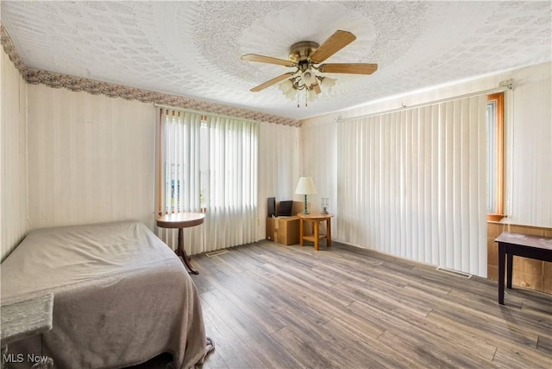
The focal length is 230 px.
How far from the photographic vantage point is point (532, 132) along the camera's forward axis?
2486 millimetres

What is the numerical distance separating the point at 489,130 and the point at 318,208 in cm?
279

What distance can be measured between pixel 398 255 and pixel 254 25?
3490 mm

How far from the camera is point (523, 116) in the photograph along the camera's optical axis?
2.54m

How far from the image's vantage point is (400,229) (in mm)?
3480

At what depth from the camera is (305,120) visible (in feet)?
16.3

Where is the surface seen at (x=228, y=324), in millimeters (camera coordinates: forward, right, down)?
(1985, -407, 1189)

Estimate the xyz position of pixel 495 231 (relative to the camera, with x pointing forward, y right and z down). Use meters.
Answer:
(2.72, 2.56, 0.54)

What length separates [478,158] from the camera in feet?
9.12

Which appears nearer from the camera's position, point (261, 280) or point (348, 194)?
point (261, 280)

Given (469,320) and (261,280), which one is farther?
(261,280)

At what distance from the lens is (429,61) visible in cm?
239

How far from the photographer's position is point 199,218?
297 cm

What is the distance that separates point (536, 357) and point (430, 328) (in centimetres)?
61

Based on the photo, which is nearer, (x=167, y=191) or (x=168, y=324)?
(x=168, y=324)

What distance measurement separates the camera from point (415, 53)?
2.21m

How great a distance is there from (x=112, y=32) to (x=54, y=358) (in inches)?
87.6

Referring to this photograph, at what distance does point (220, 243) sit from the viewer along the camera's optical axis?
395cm

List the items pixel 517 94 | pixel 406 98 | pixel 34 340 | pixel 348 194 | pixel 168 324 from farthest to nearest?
pixel 348 194
pixel 406 98
pixel 517 94
pixel 168 324
pixel 34 340

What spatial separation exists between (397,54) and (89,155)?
3627mm

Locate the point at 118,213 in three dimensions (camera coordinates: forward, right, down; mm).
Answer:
(3068, -2071, 374)

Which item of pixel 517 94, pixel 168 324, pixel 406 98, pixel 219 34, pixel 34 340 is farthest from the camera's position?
pixel 406 98

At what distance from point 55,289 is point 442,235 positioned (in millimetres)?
3863
